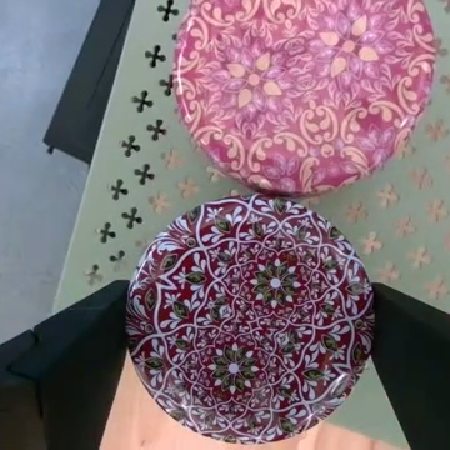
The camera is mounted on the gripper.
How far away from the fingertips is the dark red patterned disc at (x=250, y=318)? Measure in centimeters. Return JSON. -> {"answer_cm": 1.9}
